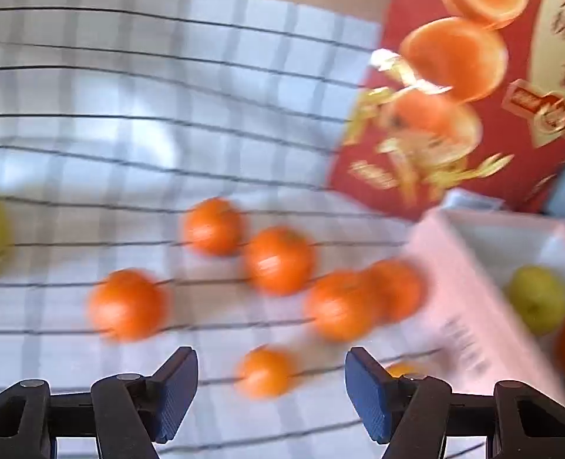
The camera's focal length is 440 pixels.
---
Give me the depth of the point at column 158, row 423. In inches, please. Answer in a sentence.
The z-distance from the camera to the point at column 158, row 423 is 3.7 inches.

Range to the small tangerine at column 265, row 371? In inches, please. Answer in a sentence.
Seen from the camera, the small tangerine at column 265, row 371 lies at a depth of 9.0 inches.

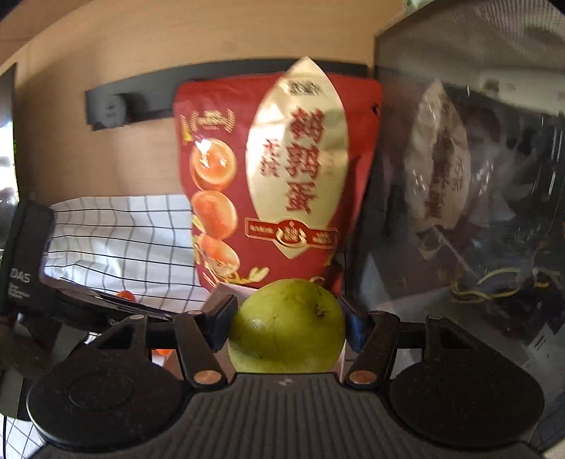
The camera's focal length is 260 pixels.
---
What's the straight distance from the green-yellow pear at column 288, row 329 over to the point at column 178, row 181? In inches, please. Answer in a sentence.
Between the green-yellow pear at column 288, row 329 and the point at column 178, row 181, the distance is 16.2 inches.

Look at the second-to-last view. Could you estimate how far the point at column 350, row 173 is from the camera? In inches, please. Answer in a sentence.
The depth of the point at column 350, row 173 is 16.3 inches.

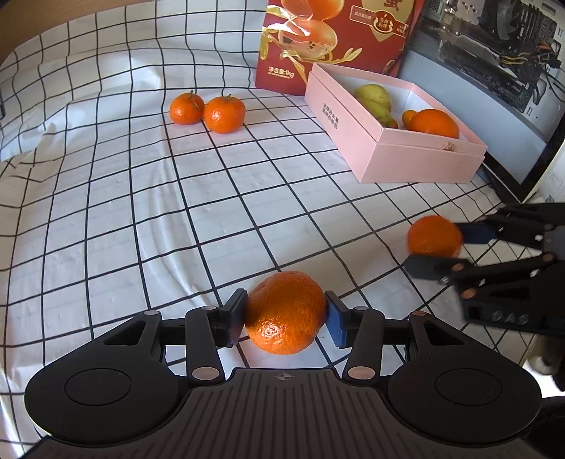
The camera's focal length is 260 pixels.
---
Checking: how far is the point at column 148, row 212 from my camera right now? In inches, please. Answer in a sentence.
The point at column 148, row 212 has a depth from the camera of 8.0 inches.

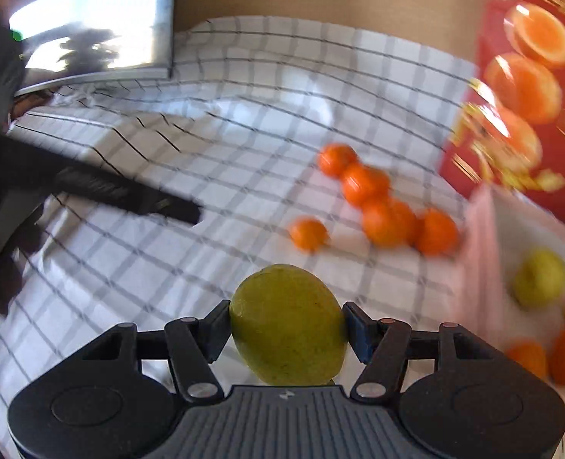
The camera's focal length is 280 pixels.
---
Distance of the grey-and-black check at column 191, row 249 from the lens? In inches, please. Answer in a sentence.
The grey-and-black check at column 191, row 249 lies at roughly 9.4 inches from the camera.

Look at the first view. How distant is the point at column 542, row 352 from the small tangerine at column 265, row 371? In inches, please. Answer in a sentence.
In the real scene, the small tangerine at column 265, row 371 and the point at column 542, row 352 are separated by 10.1 inches, point to point.

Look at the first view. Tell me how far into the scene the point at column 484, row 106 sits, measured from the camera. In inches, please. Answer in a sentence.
The range from the camera to the point at column 484, row 106 is 13.6 inches.

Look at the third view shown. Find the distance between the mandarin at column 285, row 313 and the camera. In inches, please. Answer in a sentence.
The camera sees the mandarin at column 285, row 313 at a depth of 4.7 inches.

